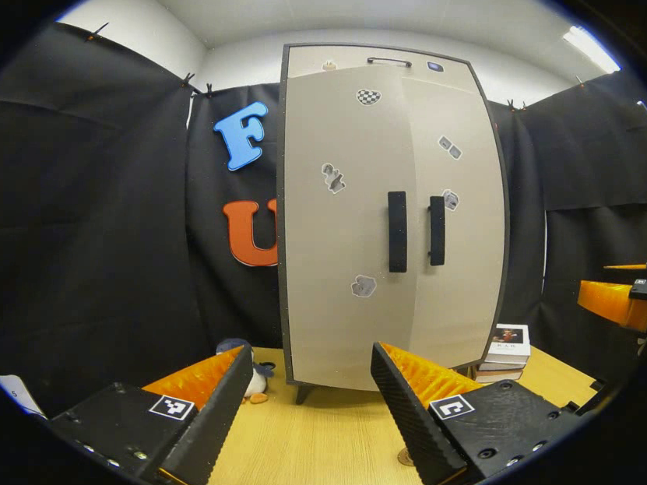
Range to the spot at (404,251)? Report lengths in inches. Reply in plain English.
The spot at (404,251) sits about 15.5 inches away.
dist the spot at (462,156) to the spot at (152,193)? Report lengths in inches. Reply in plain English.
I get 37.7 inches.
How far would I have to move to get from the cabinet at (392,219) to the spot at (512,211) in a straight line? Report lengths in inches. Reply in plain English.
Estimated: 38.6 inches.
